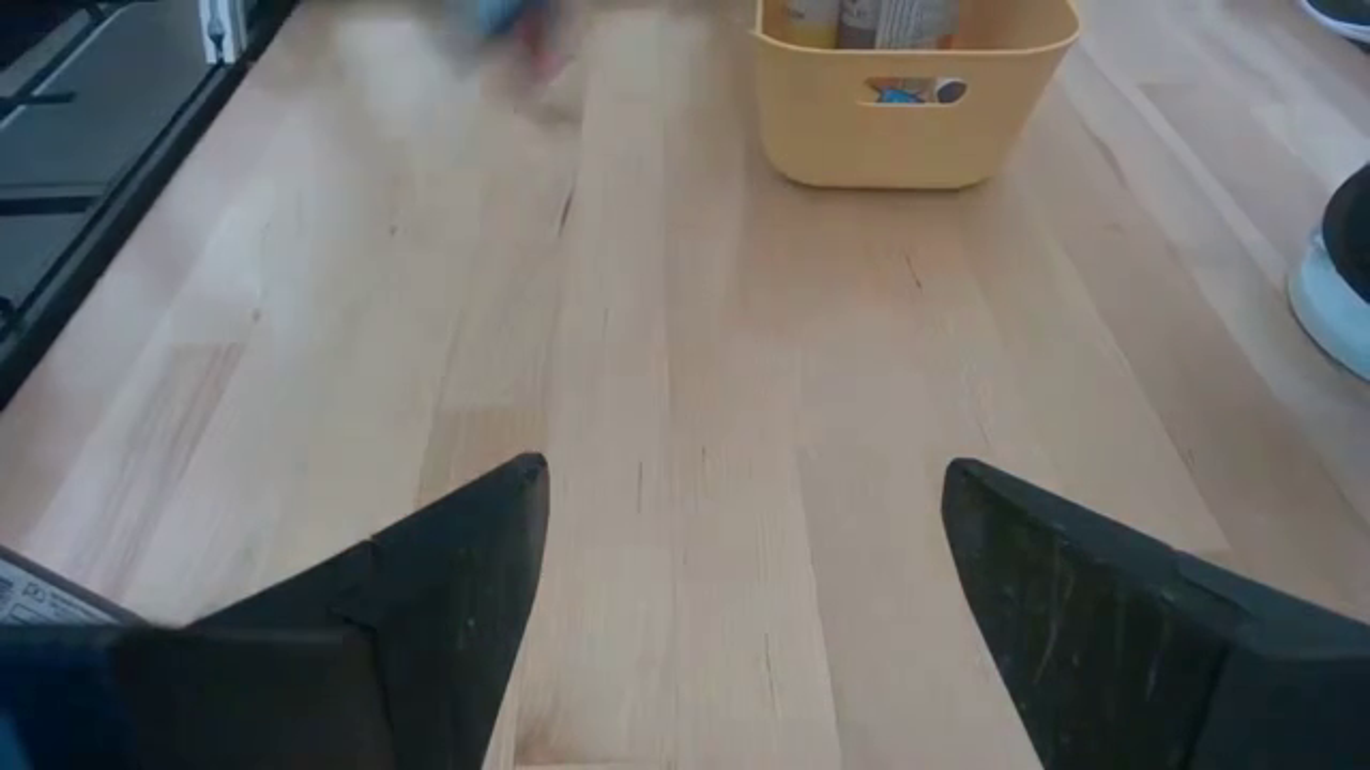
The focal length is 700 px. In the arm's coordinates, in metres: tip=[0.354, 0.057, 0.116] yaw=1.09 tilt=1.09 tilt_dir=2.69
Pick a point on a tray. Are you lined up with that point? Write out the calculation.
Tray: at (915, 75)
Spot straight below the gripper: (744, 729)
Offset right in the picture: about 0.085 m
Offset up in the picture: about 0.239 m
Picture right, in the arm's axes = (cos(yaw), sin(yaw)) = (cos(1.09), sin(1.09)) = (0.462, 0.887)
Picture up, in the arm's axes = (-sin(yaw), cos(yaw)) = (-0.887, 0.462)
Move = offset right * picture right + offset up * picture up = 0.085 * (0.462, 0.887) + 0.239 * (-0.887, 0.462) = (-0.173, 0.186) m
Target = tip + move = (0.354, 0.057) + (-0.173, 0.186) = (0.181, 0.243) m
Distance to move = sqrt((-0.173)^2 + 0.186^2) = 0.254 m
Lined up (within 0.02 m)? 0.254 >= 0.02, so no
